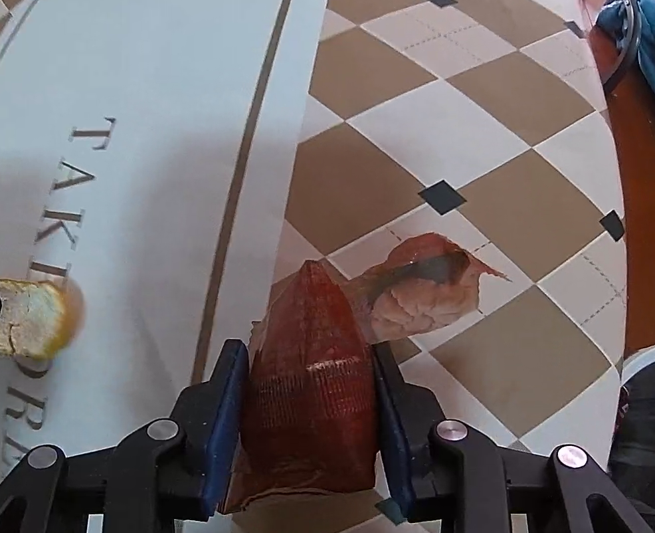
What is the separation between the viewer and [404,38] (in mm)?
178

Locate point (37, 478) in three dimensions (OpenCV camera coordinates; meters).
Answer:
(-0.052, 0.040, 0.054)

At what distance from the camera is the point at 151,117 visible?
17.8 cm

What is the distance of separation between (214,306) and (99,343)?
0.056 meters

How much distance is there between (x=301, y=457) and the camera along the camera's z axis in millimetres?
92

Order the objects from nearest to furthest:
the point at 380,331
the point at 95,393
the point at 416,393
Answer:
the point at 416,393 < the point at 380,331 < the point at 95,393

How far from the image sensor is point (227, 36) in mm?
186

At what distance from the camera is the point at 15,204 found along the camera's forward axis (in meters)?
0.174

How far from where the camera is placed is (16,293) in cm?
14.8

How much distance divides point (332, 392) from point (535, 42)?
20.1 centimetres

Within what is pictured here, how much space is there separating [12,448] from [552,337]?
0.252 m

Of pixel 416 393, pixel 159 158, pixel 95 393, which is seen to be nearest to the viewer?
pixel 416 393

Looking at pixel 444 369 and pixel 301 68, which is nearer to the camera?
pixel 444 369

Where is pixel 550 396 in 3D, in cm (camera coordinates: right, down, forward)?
(8.7, 5.1, 13.8)

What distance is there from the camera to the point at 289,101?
173mm

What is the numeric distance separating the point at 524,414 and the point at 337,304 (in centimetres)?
8.9

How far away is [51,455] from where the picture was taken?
0.199ft

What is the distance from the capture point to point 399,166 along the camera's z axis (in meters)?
0.163

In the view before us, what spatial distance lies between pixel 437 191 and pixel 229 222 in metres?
0.085

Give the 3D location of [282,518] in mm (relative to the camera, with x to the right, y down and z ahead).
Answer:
(-16, 96, 135)

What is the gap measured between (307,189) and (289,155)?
0.018 metres

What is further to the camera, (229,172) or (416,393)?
(229,172)

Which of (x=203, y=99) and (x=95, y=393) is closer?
(x=95, y=393)
